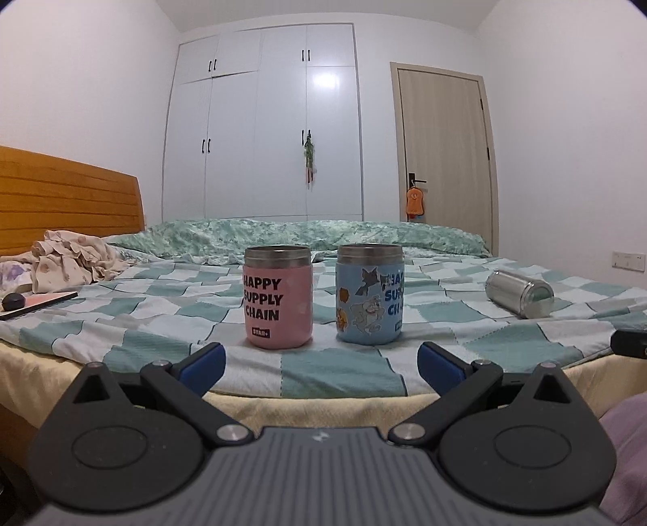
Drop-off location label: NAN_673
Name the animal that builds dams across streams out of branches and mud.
The beaver
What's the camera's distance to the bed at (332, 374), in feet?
0.8
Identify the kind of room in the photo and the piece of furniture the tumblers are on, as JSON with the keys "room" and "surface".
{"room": "bedroom", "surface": "bed"}
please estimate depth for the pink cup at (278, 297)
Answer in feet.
1.1
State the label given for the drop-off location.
The drop-off location label is NAN_673.
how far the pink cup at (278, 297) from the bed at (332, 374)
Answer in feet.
0.4
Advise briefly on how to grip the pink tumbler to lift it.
Grip its sides gently, keeping it upright.
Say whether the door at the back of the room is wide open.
No, it's closed.
